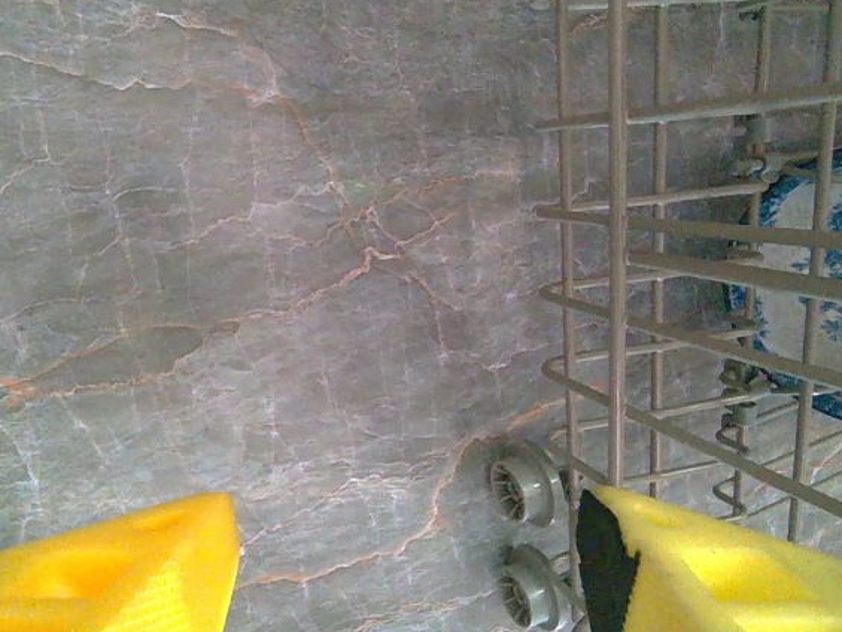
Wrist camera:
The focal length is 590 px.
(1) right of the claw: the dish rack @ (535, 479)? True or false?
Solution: True.
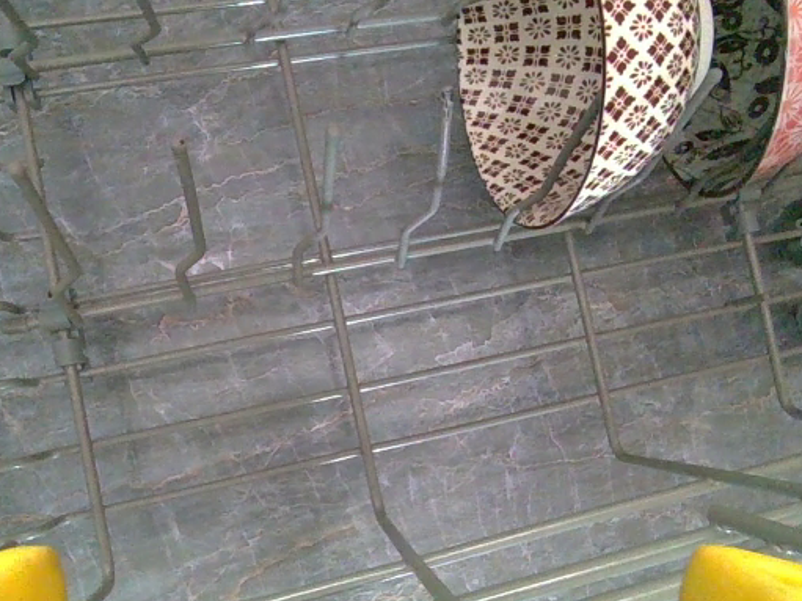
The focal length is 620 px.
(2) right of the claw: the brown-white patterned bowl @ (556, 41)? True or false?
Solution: True.
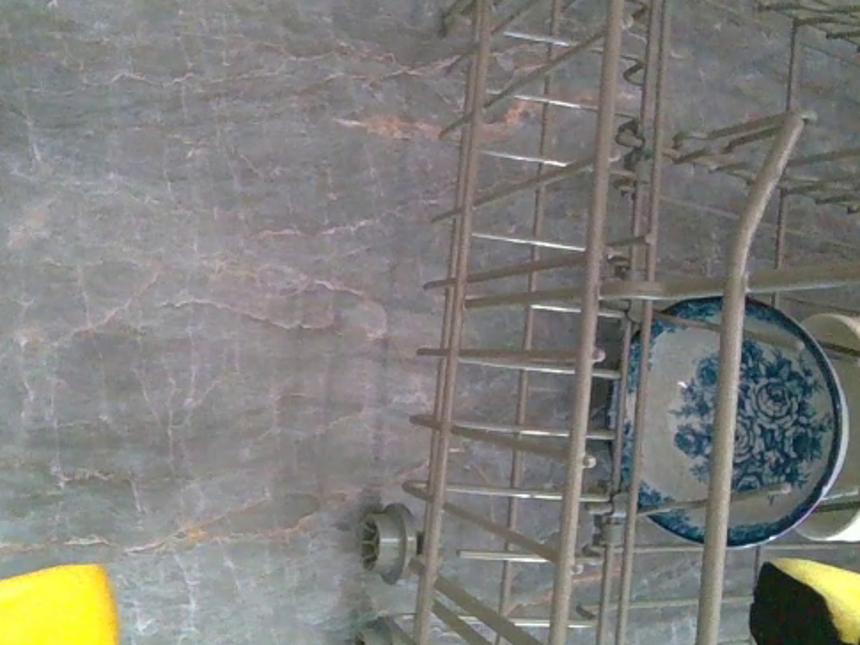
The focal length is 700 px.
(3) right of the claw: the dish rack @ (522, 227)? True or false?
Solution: True.
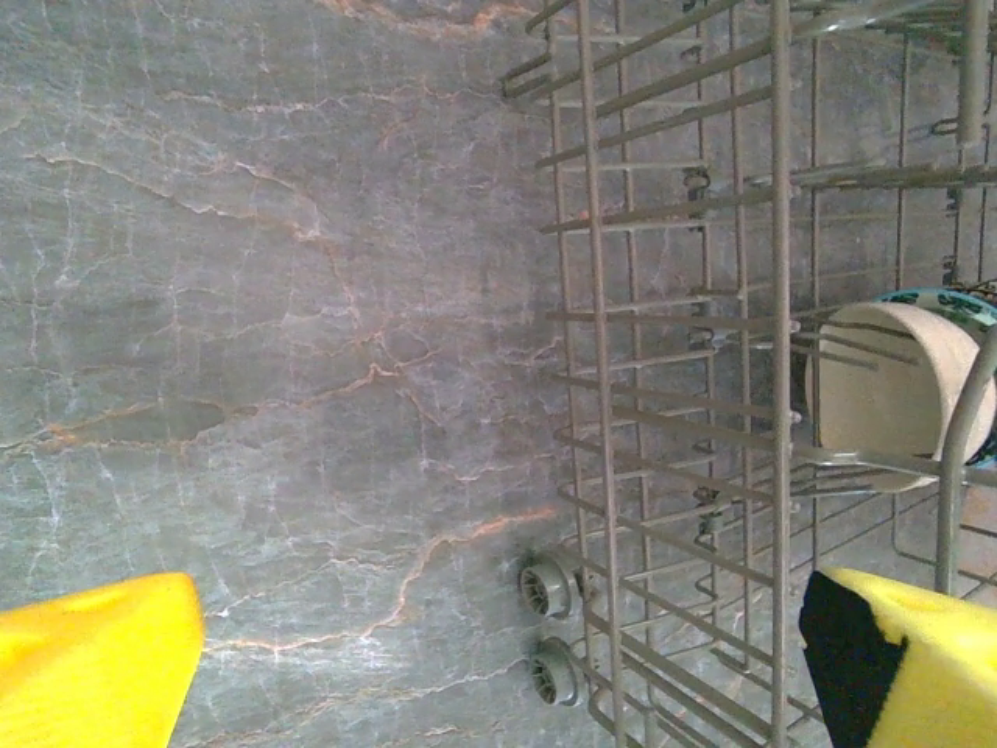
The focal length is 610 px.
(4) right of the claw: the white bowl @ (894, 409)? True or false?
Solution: True.
